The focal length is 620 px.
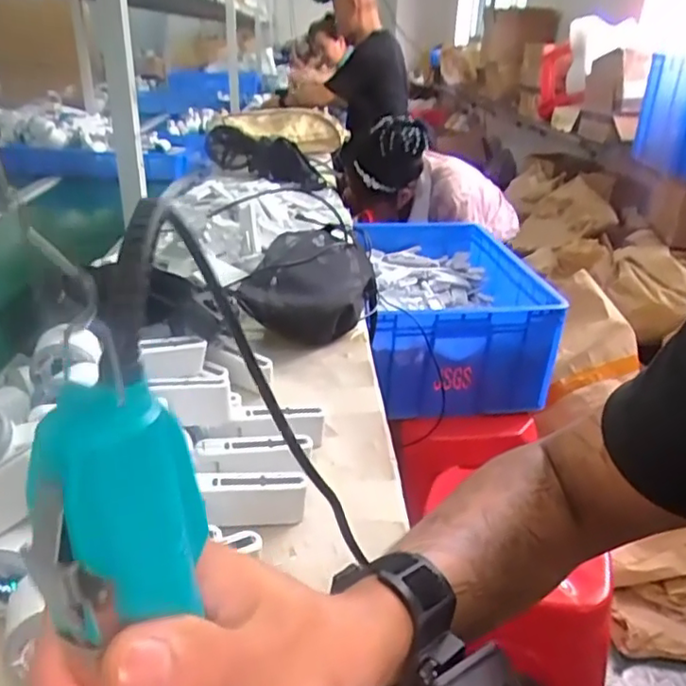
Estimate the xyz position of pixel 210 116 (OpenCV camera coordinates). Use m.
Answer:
(-0.545, -0.929, 2.527)

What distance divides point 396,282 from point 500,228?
662mm

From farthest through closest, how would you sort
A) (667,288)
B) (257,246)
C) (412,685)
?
(667,288)
(257,246)
(412,685)

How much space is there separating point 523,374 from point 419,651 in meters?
0.920

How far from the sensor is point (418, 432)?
1.090 meters

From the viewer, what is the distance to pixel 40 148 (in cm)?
156.2

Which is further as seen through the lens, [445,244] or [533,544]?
[445,244]

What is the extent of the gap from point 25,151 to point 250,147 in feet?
1.970

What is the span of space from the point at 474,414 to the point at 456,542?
83.8 centimetres

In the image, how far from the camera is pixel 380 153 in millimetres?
1454

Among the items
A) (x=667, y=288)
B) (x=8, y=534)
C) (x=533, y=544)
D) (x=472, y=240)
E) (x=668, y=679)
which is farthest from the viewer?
(x=667, y=288)

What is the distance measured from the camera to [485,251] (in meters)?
1.457

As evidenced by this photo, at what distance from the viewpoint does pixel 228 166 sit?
1.851m

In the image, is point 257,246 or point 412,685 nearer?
point 412,685

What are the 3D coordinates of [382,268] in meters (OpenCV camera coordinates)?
(0.091, -0.172, 1.428)

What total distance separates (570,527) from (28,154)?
157.3 centimetres

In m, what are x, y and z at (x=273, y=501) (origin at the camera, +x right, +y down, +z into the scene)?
(-0.057, 0.129, 0.502)

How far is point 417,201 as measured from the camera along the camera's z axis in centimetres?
162.9

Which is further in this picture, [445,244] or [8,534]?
[445,244]

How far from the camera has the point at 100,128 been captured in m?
1.668

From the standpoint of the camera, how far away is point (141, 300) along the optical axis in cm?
80.2

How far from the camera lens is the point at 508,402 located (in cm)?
116.5

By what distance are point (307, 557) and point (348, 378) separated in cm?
29.9
